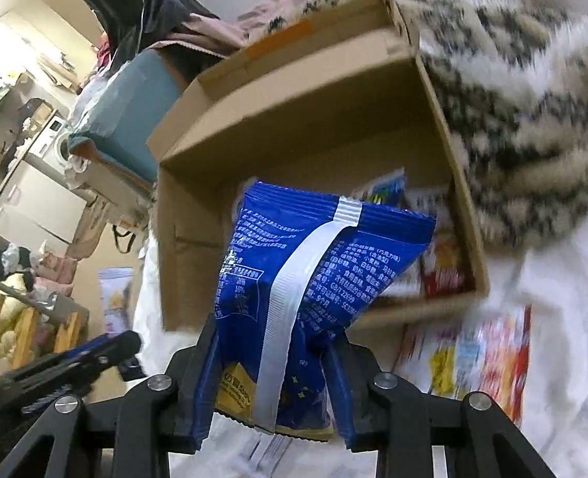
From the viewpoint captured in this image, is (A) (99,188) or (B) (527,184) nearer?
(B) (527,184)

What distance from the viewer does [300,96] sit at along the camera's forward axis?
245mm

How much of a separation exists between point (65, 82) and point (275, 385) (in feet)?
11.16

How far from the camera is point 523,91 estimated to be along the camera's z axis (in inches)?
8.35

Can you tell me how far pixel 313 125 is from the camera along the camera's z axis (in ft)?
0.95

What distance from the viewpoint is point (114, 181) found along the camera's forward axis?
87.1cm

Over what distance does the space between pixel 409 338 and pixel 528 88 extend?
0.24m

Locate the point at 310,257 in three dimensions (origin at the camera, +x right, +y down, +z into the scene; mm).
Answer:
(5, 5, 96)

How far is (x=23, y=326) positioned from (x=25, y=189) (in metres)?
1.33

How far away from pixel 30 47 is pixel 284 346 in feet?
11.95

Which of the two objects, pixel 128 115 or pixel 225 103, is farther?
pixel 128 115

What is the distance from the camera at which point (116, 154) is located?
1.875 ft

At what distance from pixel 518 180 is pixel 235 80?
1.223 ft

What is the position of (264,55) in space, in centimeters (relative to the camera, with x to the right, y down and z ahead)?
(-3.6, -24.5, 37.9)

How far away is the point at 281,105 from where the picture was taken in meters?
0.25

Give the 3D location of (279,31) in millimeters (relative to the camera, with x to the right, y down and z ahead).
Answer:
(-15, -270, 355)

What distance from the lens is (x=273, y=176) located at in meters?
0.37

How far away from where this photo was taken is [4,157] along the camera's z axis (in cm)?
191.5

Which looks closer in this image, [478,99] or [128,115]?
[478,99]

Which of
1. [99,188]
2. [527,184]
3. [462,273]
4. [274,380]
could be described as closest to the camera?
[274,380]

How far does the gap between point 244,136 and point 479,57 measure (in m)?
0.25

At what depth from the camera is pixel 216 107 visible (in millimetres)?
369

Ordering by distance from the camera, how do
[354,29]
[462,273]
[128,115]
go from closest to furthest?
[462,273] < [354,29] < [128,115]
